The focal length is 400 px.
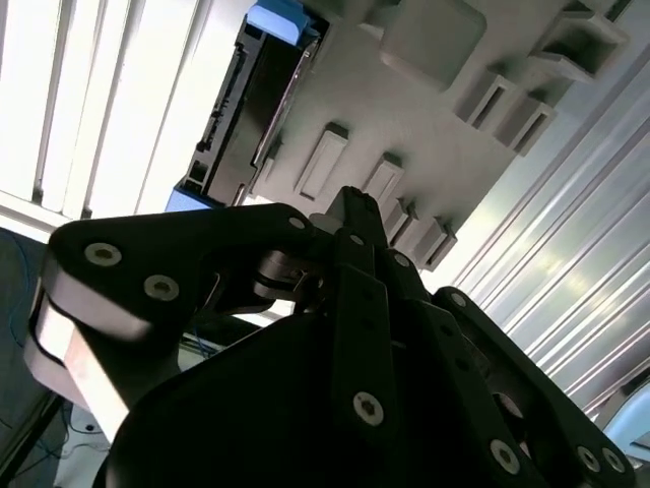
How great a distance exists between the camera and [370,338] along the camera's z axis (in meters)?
0.082

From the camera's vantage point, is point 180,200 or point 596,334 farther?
point 596,334

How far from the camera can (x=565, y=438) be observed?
0.087 meters

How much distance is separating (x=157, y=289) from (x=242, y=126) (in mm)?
87

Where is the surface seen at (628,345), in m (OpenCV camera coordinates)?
(0.307, 0.104, 0.401)

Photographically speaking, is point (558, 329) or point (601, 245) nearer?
point (601, 245)

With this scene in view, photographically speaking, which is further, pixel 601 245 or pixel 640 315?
pixel 640 315

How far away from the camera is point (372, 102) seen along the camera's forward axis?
0.279 m

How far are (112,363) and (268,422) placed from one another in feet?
0.096

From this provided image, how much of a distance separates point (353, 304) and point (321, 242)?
3.6 cm

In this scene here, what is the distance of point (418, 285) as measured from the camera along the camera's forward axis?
0.121m

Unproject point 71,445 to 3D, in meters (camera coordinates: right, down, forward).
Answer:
(-1.012, 0.817, 1.592)

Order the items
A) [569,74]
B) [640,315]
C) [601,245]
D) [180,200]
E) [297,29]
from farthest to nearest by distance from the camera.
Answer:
[640,315]
[601,245]
[569,74]
[180,200]
[297,29]

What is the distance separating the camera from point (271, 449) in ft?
0.198

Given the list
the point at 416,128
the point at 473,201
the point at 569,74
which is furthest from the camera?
the point at 473,201

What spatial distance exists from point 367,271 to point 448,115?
0.699 feet

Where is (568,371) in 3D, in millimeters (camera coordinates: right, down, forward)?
(259, 138, 422)

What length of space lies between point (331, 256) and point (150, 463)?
0.071m

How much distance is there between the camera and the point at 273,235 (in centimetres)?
10.7

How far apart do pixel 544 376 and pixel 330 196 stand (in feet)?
0.748

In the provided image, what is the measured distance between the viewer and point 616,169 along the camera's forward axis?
0.311 m

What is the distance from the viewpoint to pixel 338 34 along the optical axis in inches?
10.16

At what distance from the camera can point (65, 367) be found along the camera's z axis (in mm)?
80
